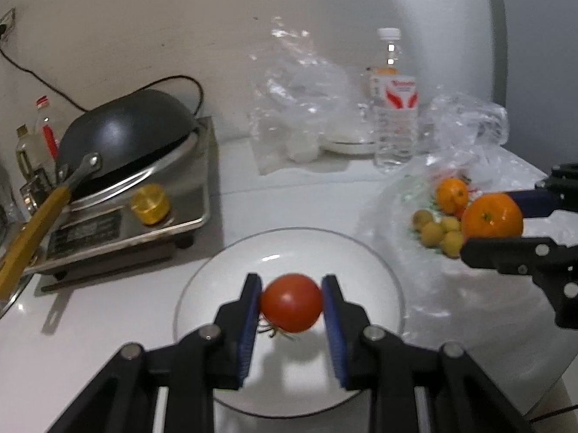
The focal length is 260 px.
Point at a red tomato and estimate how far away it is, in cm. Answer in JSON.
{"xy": [290, 303], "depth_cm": 10.4}
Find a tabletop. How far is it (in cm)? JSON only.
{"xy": [89, 353], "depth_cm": 18.5}
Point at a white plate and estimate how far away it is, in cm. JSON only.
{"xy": [205, 284], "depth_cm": 22.3}
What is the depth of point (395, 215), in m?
0.28
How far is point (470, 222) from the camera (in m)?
0.12
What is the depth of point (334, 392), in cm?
14.3
